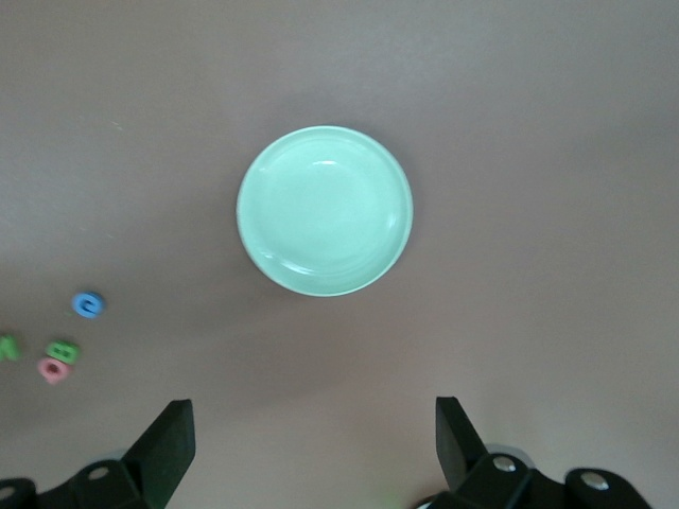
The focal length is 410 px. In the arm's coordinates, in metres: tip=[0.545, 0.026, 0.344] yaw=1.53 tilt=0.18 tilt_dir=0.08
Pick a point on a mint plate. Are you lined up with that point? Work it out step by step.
Mint plate: at (325, 210)
Spot straight below the gripper: (323, 221)
Gap right in the picture ≈ 0.002 m
Gap up in the picture ≈ 0.013 m
Picture right, in the arm's axes = (cos(yaw), sin(yaw)) = (cos(1.53), sin(1.53)) = (0.041, 0.999)
Picture up, in the arm's axes = (-sin(yaw), cos(yaw)) = (-0.999, 0.041)
Move = gap right * picture right + gap up * picture up = 0.002 * (0.041, 0.999) + 0.013 * (-0.999, 0.041) = (-0.013, 0.003) m
Target = tip + move = (0.545, 0.026) + (-0.013, 0.003) = (0.532, 0.029) m
Distance to move = sqrt((-0.013)^2 + 0.003^2) = 0.013 m
Lined up (within 0.02 m)? 0.013 < 0.02, so yes
